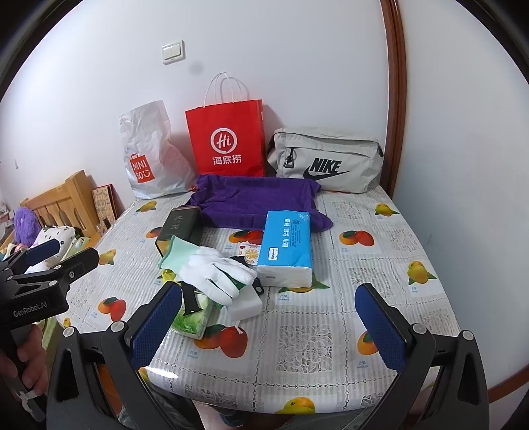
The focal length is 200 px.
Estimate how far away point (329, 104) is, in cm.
61.0
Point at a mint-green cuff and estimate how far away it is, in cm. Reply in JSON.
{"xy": [177, 254], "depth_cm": 35.1}
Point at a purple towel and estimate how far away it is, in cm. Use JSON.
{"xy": [257, 198], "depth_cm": 58.2}
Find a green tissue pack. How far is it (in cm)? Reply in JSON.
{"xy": [191, 317], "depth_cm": 27.2}
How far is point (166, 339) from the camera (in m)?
0.261
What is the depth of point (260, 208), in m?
0.540
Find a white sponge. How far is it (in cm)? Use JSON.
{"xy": [244, 304], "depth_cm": 28.2}
